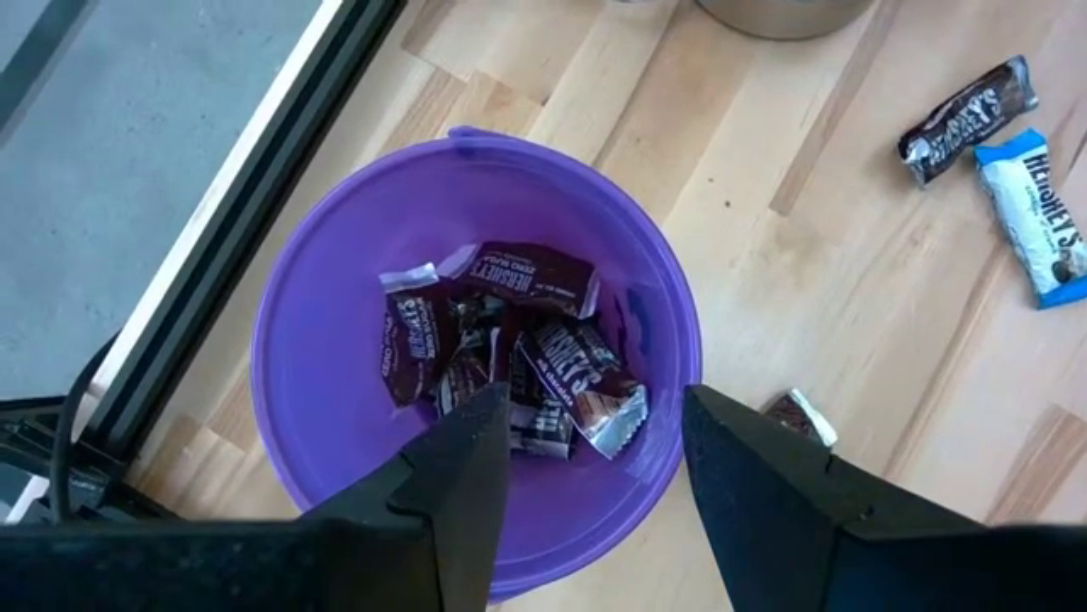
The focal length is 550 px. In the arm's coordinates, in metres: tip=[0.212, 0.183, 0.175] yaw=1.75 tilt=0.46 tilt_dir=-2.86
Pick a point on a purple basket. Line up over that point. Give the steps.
Purple basket: pixel (325, 291)
Going straight down, the gripper lands at: (588, 389)
Error right in the picture ≈ -0.097 m
Error up in the picture ≈ 0.037 m
Picture right, in the arm's axes = (cos(yaw), sin(yaw)) = (cos(1.75), sin(1.75)) = (-0.178, 0.984)
Picture up, in the arm's axes = (-sin(yaw), cos(yaw)) = (-0.984, -0.178)
Move = error right * picture right + error up * picture up = -0.097 * (-0.178, 0.984) + 0.037 * (-0.984, -0.178) = (-0.019, -0.102) m
Target = tip + move = (0.212, 0.183) + (-0.019, -0.102) = (0.193, 0.081) m
Length of the move = sqrt((-0.019)^2 + (-0.102)^2) = 0.104 m
Lined up to begin with (within 0.02 m)? 0.104 >= 0.02, so no
